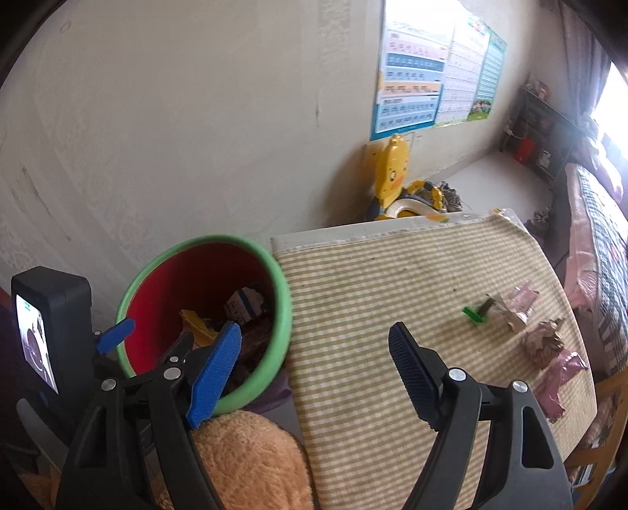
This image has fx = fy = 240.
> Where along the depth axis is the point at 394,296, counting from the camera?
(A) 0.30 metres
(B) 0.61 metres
(A)
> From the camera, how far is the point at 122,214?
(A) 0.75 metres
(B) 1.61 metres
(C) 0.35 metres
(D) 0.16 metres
(C)
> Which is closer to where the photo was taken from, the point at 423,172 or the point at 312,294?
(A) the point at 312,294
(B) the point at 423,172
(A)
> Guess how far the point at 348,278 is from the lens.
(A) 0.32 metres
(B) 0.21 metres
(A)
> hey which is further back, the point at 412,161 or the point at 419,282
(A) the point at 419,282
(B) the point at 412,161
(B)
